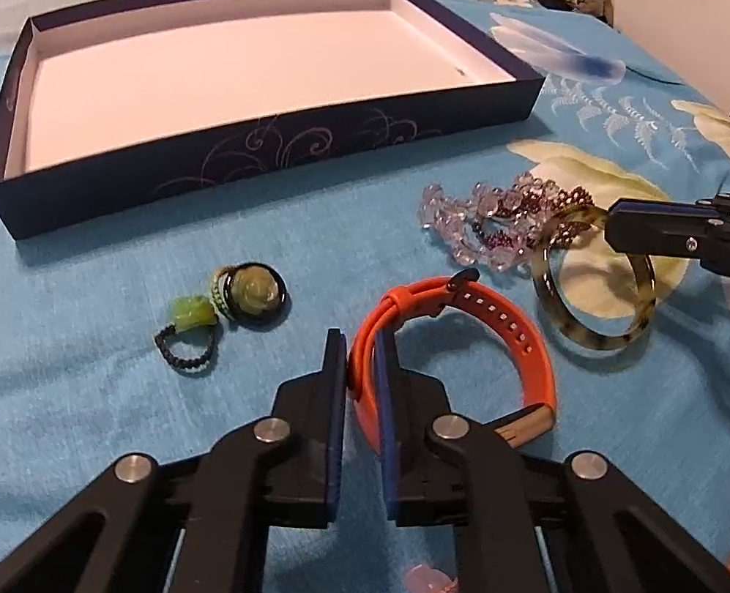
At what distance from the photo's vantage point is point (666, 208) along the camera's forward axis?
0.512 feet

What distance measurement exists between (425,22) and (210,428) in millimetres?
323

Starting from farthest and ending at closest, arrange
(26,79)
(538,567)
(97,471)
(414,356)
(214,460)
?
(26,79)
(414,356)
(97,471)
(214,460)
(538,567)

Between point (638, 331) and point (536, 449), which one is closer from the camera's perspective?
point (536, 449)

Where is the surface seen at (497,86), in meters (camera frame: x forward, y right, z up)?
(0.223, 0.075, 0.114)

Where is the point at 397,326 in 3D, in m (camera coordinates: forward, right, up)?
(0.143, 0.010, -0.010)

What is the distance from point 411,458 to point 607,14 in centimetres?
187.4

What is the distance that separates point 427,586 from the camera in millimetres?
110

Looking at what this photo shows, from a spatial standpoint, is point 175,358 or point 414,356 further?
point 414,356

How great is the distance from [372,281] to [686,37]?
5.573ft

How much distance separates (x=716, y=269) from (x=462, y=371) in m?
0.108

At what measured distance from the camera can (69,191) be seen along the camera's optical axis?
14.4cm

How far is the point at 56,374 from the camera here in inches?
4.88

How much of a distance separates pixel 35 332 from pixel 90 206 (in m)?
0.057

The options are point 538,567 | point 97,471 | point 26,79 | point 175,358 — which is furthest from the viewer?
point 26,79

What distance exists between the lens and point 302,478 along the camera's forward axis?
7.5 centimetres

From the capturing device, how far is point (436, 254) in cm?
18.5

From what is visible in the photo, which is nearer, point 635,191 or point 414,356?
point 414,356

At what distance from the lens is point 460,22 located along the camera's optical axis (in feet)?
0.910

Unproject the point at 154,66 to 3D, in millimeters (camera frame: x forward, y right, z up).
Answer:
(228, -130, 137)

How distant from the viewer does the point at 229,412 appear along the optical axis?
0.436 ft

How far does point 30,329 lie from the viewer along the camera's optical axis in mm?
129

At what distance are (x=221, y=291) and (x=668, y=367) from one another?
190 millimetres
